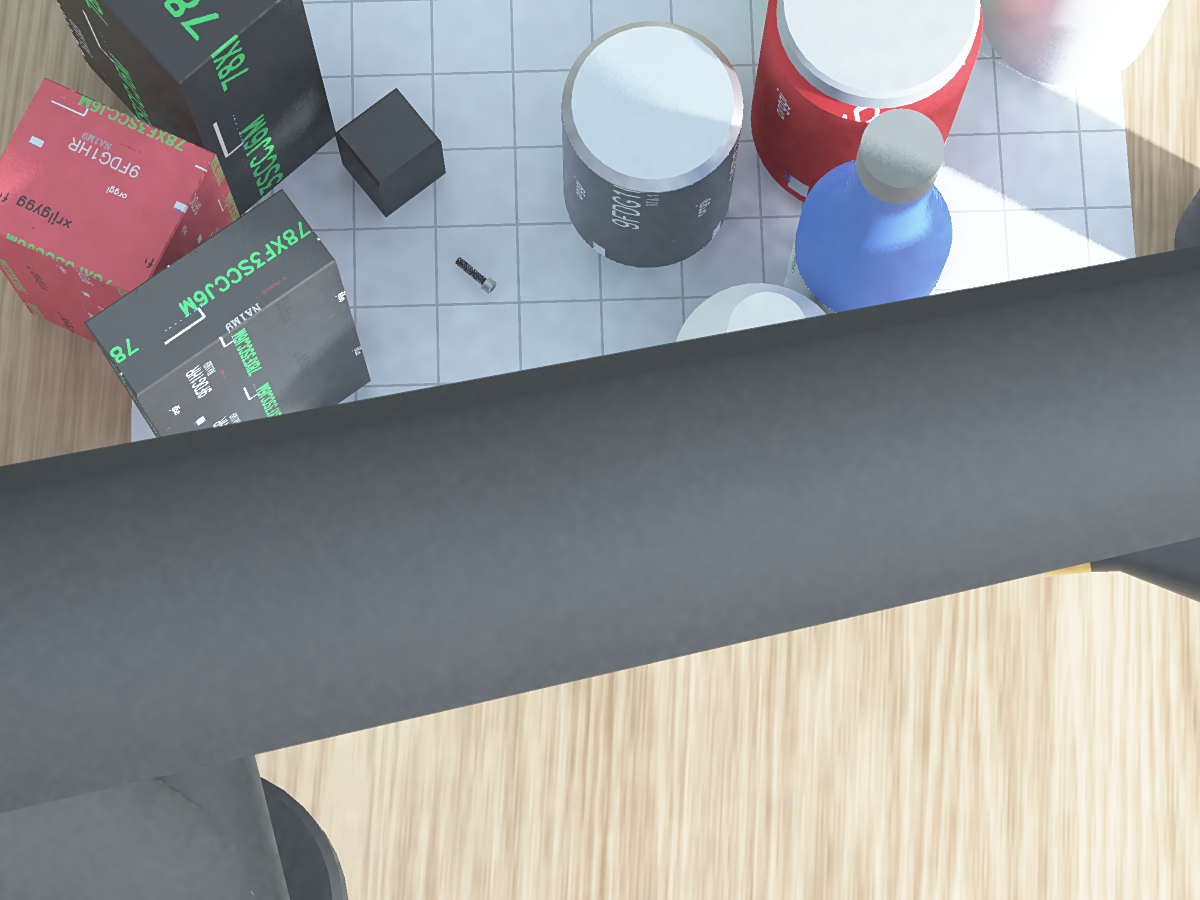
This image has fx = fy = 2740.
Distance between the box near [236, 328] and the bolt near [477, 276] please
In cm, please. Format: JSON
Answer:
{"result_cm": 20.1}
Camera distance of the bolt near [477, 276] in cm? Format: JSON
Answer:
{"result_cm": 120.4}
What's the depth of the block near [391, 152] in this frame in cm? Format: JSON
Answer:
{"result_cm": 117.7}
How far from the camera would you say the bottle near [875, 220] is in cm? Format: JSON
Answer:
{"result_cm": 101.4}
